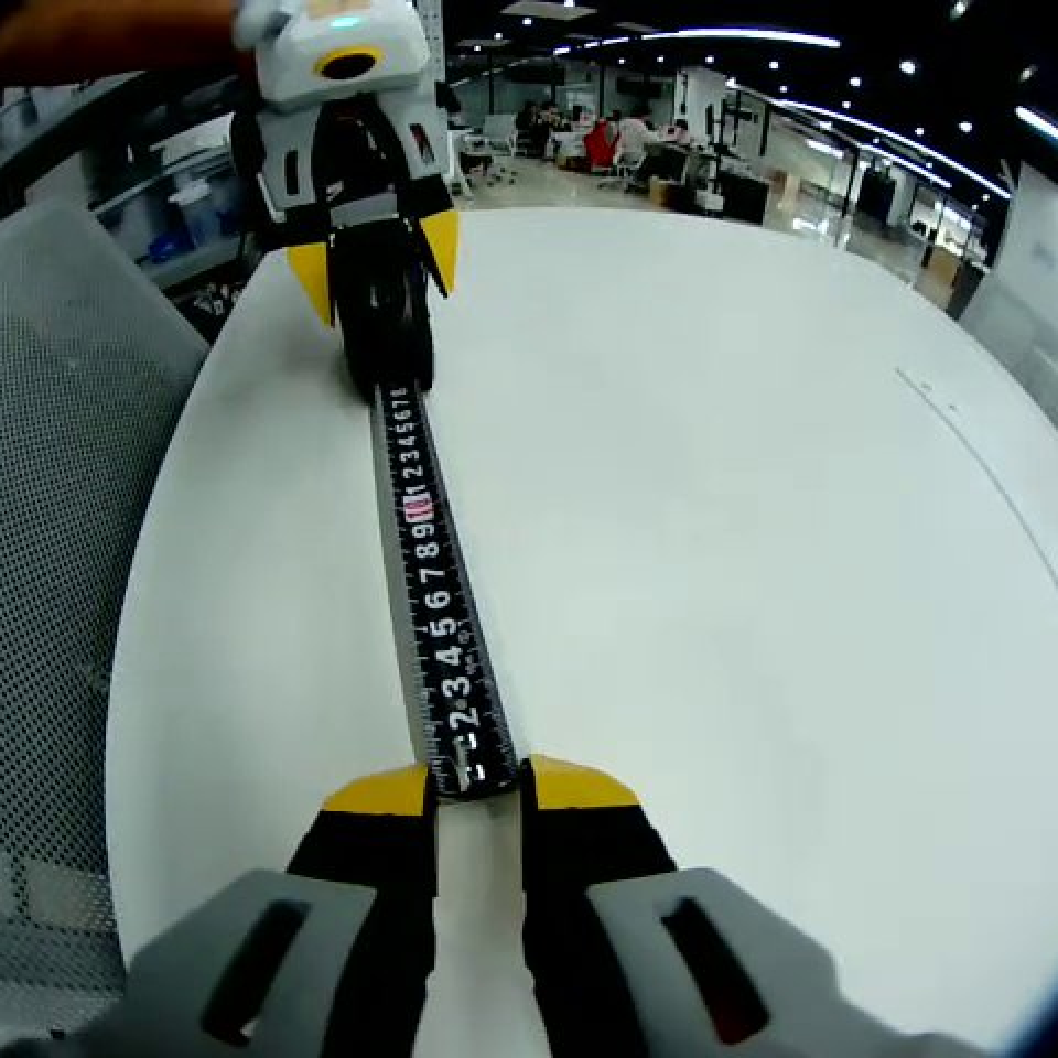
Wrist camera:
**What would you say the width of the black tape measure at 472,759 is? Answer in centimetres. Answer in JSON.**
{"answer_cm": 2.5}

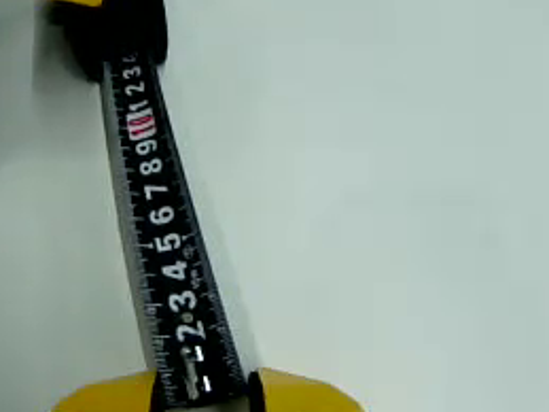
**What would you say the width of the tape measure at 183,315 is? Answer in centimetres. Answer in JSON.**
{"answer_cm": 2.3}

